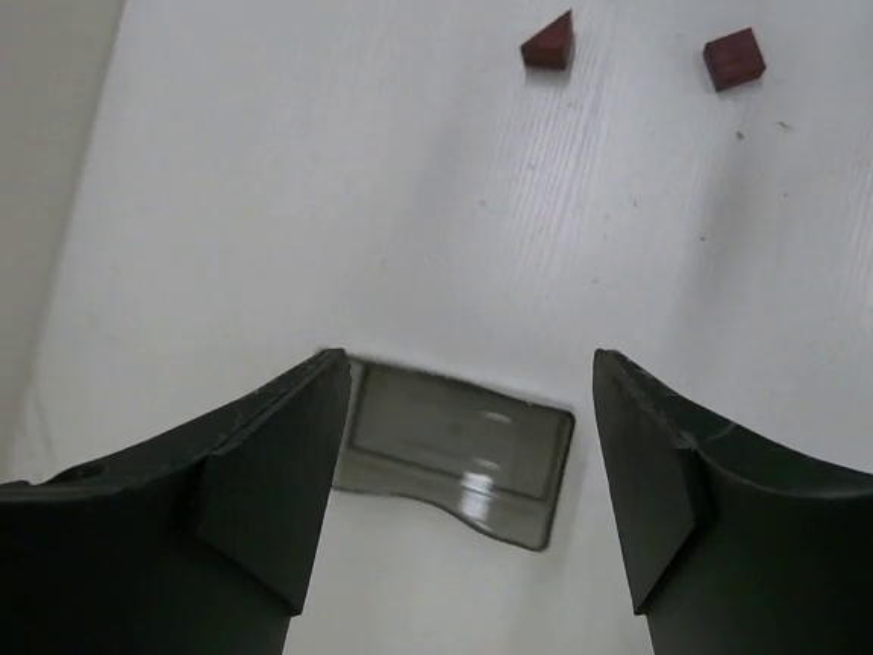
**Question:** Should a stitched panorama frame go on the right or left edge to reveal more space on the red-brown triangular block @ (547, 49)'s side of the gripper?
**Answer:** right

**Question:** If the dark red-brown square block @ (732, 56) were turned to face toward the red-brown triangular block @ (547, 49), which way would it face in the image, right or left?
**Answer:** left

